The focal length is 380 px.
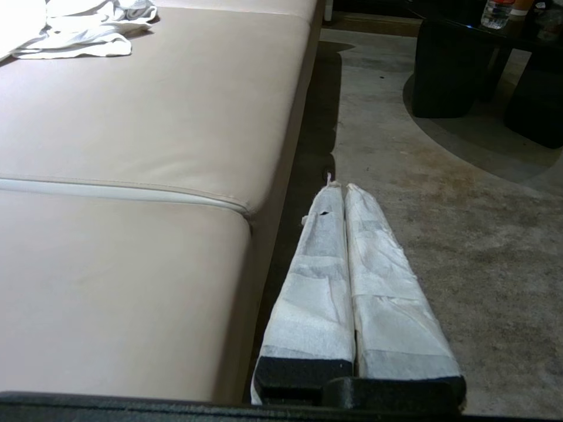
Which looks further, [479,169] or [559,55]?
[479,169]

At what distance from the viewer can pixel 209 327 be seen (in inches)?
13.44

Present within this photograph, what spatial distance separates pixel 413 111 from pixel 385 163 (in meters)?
0.365

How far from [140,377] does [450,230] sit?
91.6 cm

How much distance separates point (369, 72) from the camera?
1736 millimetres

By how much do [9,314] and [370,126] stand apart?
4.126 feet

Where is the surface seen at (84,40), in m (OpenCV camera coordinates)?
(-0.376, -0.327, 0.756)

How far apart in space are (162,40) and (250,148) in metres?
0.419

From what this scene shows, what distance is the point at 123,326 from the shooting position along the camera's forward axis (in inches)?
13.28

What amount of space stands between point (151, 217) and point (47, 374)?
0.606 feet

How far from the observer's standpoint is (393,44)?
2.007m

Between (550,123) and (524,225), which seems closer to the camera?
(524,225)

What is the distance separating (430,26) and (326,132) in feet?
1.555

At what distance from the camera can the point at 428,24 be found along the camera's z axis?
3.929 ft

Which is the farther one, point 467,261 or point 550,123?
point 550,123

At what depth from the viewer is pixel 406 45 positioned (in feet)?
6.602

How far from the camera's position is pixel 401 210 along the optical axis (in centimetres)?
107.0

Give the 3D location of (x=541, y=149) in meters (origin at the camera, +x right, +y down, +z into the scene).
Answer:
(0.937, -0.222, 1.308)

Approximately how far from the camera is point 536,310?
0.838 metres

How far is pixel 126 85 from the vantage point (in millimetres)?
657

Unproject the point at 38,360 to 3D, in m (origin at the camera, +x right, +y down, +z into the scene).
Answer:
(-0.195, 0.120, 0.315)

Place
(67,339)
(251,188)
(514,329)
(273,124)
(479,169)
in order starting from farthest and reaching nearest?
(479,169) → (514,329) → (273,124) → (251,188) → (67,339)

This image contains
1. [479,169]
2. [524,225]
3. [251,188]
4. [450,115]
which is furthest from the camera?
[450,115]
